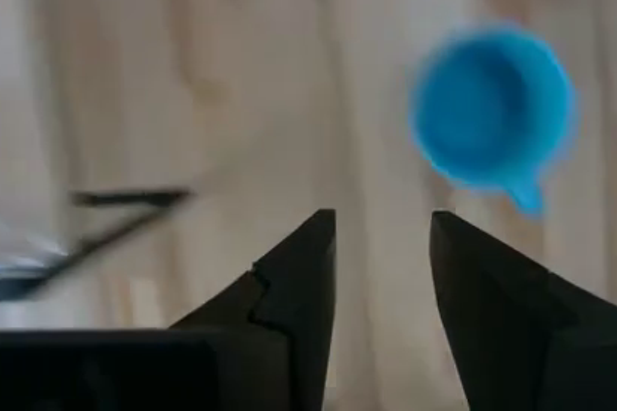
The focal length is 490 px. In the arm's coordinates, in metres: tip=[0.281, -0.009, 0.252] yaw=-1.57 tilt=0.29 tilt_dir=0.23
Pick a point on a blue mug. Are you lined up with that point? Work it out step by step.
Blue mug: pixel (493, 109)
Spot straight below the gripper: (377, 146)
Error right in the picture: about 0.077 m
Error up in the picture: about 0.030 m
Picture right, in the arm's axes = (cos(yaw), sin(yaw)) = (cos(-1.57), sin(-1.57)) = (0.001, -1.000)
Picture up, in the arm's axes = (-sin(yaw), cos(yaw)) = (1.000, 0.001)
Move = error right * picture right + error up * picture up = 0.077 * (0.001, -1.000) + 0.030 * (1.000, 0.001) = (0.030, -0.077) m
New position = tip + move = (0.281, -0.009) + (0.030, -0.077) = (0.311, -0.086) m
Length of the move = sqrt(0.030^2 + (-0.077)^2) = 0.083 m
Lined up (within 0.02 m)? 0.083 >= 0.02, so no
